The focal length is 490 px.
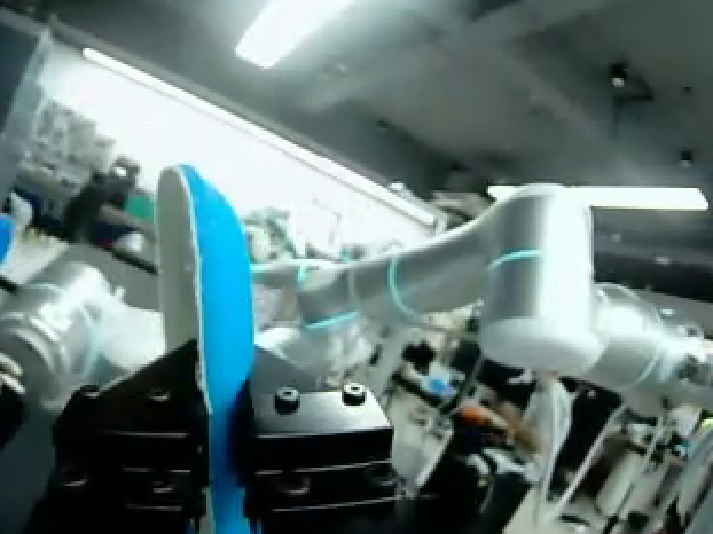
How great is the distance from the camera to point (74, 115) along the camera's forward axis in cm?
403.8

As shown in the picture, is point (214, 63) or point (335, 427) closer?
point (335, 427)

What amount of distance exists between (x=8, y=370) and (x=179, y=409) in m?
0.305

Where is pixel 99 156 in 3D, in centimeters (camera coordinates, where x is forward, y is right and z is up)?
(418.8, -250.1, 104.5)

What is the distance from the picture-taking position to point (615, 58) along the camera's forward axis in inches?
105.77

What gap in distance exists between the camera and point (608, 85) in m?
3.004

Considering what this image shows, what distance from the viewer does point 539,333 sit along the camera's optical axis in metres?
0.455

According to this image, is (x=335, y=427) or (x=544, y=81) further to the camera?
(x=544, y=81)

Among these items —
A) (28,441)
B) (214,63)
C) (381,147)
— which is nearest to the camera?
(28,441)

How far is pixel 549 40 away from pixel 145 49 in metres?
3.782

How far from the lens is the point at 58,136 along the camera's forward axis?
13.098 feet

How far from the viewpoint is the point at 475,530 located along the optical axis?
2000mm

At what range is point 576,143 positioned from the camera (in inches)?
152.05

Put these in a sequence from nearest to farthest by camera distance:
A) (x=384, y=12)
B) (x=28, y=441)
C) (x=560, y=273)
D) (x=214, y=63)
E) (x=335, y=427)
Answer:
(x=335, y=427) < (x=560, y=273) < (x=28, y=441) < (x=384, y=12) < (x=214, y=63)

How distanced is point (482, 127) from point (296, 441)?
4547mm

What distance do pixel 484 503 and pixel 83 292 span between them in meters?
2.043

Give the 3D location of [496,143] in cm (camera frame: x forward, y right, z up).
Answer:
(448.0, 139.7, 111.7)

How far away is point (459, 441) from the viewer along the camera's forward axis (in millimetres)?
2153

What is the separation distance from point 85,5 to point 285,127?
2.505 metres

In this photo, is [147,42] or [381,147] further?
[381,147]

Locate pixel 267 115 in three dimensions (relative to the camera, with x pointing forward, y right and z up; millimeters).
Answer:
(4785, -901, 1562)

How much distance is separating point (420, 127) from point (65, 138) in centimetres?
361.4

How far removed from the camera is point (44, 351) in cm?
34.5
